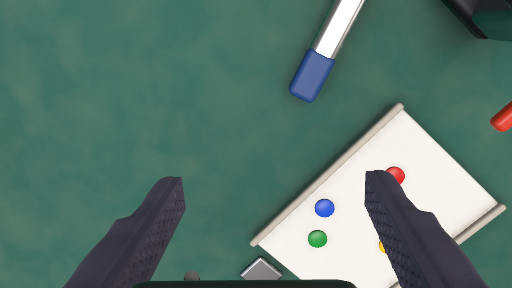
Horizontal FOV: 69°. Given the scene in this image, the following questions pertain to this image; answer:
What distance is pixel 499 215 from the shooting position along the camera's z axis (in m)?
0.412

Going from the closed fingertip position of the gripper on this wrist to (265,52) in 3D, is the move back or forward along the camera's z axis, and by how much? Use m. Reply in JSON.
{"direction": "forward", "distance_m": 0.206}

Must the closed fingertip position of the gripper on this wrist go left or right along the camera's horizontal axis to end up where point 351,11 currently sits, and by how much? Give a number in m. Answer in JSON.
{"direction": "right", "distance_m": 0.079}

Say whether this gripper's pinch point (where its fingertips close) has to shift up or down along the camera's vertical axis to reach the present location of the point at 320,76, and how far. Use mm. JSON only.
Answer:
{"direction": "up", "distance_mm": 85}

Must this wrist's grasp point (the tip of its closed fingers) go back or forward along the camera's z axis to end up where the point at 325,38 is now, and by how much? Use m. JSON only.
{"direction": "forward", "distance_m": 0.177}

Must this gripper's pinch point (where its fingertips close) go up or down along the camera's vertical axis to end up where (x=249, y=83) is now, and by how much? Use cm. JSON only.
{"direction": "up", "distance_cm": 8.4}

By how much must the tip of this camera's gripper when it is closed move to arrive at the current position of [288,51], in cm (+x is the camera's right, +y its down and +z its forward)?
(2.5, -11.4, 20.4)

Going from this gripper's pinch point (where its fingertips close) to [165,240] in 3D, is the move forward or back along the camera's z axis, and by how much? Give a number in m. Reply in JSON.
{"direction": "back", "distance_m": 0.025}

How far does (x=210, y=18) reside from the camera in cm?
36.7

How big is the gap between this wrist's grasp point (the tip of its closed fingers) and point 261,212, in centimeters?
26.8

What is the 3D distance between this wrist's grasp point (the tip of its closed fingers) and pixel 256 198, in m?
0.260

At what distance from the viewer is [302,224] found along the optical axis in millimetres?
420

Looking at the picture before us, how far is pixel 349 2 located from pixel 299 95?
95mm

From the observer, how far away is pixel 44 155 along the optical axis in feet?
1.392

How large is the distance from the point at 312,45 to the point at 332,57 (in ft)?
0.072

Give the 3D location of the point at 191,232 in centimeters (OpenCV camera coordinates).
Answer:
(-7.7, 10.6, 44.3)

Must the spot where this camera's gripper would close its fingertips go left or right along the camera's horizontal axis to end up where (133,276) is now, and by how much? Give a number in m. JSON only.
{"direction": "left", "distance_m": 0.045}

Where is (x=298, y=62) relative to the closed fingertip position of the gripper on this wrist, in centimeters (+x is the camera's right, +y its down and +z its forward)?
(3.5, -10.3, 20.7)

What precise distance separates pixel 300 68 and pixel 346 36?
51 mm

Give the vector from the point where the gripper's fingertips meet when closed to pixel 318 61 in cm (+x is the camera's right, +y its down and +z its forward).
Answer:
(5.2, -9.9, 18.3)
